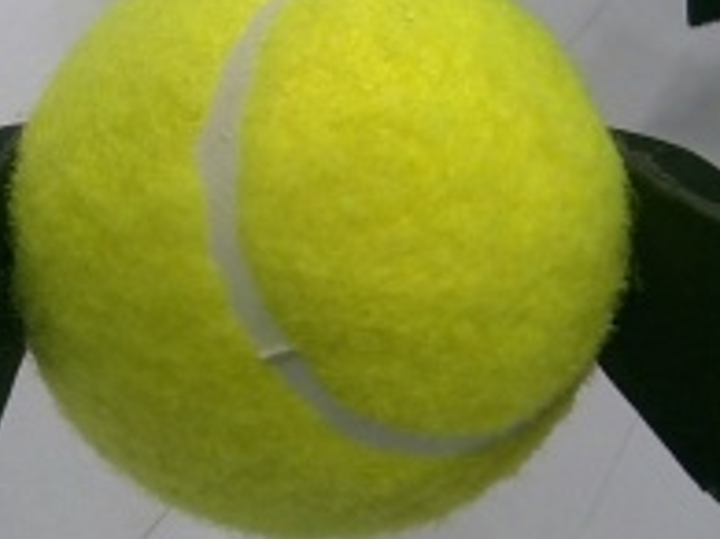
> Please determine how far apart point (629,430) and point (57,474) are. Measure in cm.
That's roughly 17.1 cm.
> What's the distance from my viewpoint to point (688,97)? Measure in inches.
Close to 14.8 in.
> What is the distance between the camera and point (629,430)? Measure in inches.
It's 10.3 in away.
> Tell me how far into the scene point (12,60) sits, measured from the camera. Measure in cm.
About 29.2 cm from the camera.
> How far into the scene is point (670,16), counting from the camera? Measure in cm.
Around 41.2 cm.
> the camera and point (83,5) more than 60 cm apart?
Nope.
